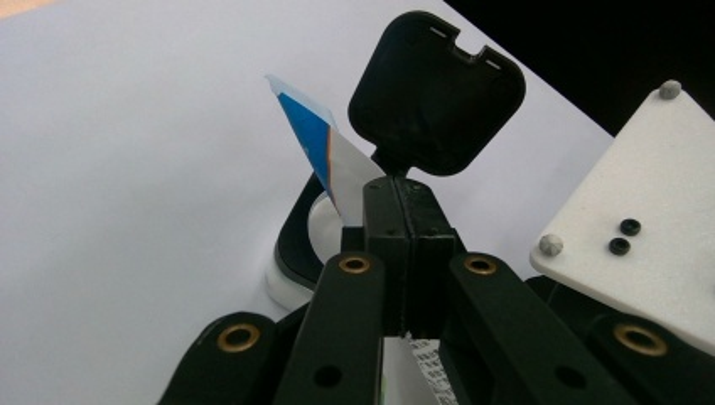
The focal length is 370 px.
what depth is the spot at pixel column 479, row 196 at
About 338 millimetres.
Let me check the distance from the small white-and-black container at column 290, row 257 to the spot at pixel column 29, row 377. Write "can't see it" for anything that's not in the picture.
About 151 millimetres.
